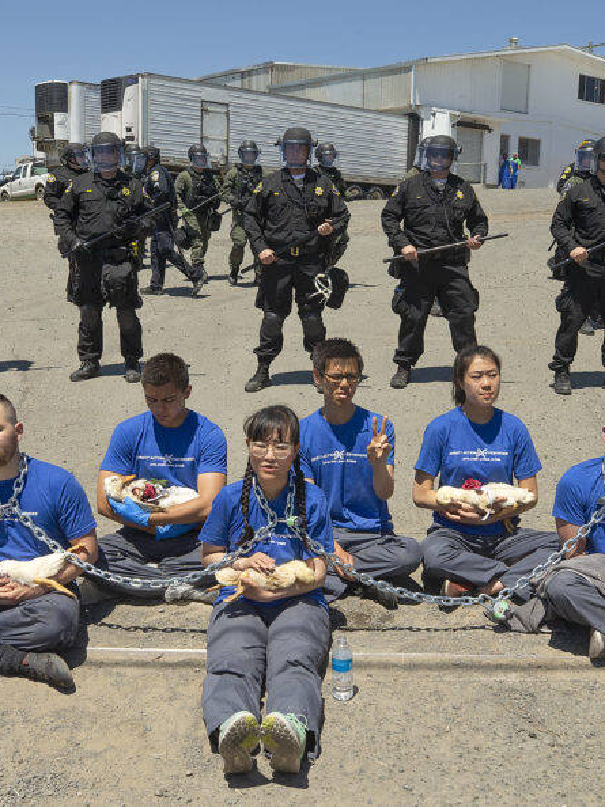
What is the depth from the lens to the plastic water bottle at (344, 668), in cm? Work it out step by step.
Edges: (338, 636), (344, 701)
True span across the line of sight ≈ 26.7 cm
Apparent span = sqrt((344 - 338)^2 + (701 - 636)^2) = 65 px
Focal length ≈ 930 px
Depth = focal length * true span / apparent span = 930 * 26.7 / 65 = 382.0 cm
